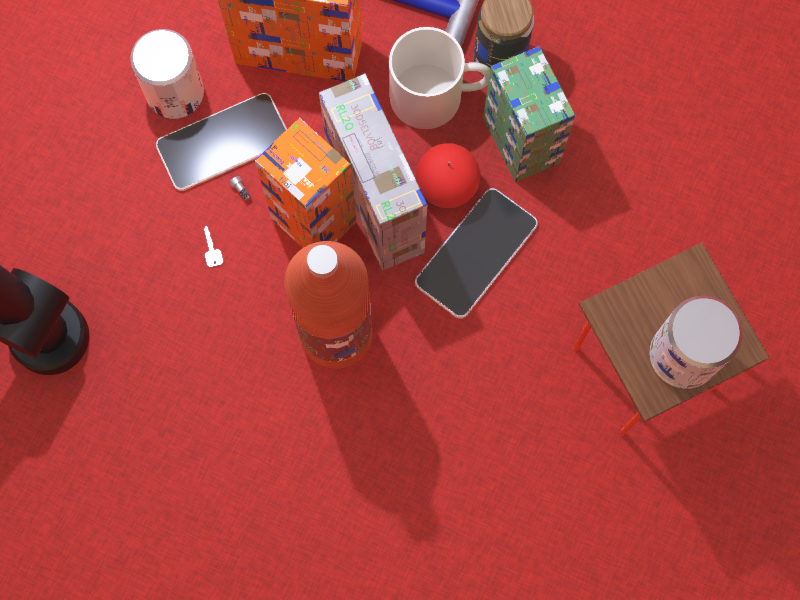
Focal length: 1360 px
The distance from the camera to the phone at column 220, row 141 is 1.71 metres.
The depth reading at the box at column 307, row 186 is 1.49 metres.
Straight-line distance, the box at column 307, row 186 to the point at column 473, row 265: 0.28 metres.
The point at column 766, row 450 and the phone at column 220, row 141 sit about 0.77 metres from each other.
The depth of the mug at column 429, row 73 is 1.74 metres.
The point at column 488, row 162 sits 1.71 metres from the camera.
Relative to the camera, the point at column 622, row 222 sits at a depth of 1.69 metres.
